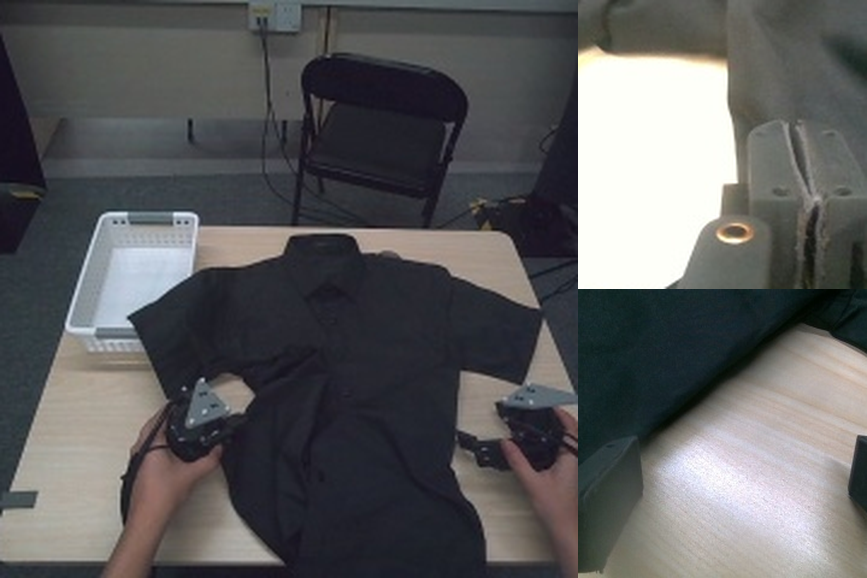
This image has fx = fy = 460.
whats closer to the camera pixel (581,49) or pixel (665,277)
When pixel (581,49) and pixel (665,277) are compared by distance to the camera, the closer is pixel (665,277).
is pixel (688,53) closer than 72 mm to the camera
Write 1 for yes and 0 for no.
0
Is pixel (579,239) less than 200 mm away from where the picture was taken? Write 1 for yes and 0 for no.
1
Checking: how far is pixel (625,169) from my camera right now? Roughly is fine.
The distance between the lens and pixel (625,169) is 132 mm.
